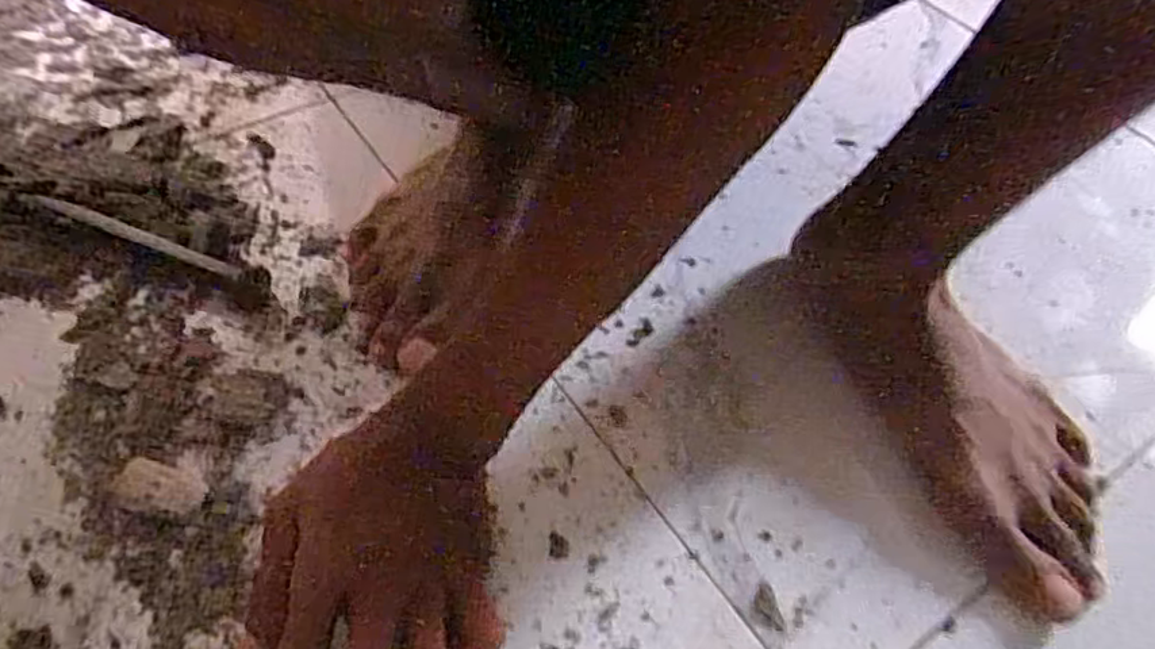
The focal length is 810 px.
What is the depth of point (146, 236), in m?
0.491
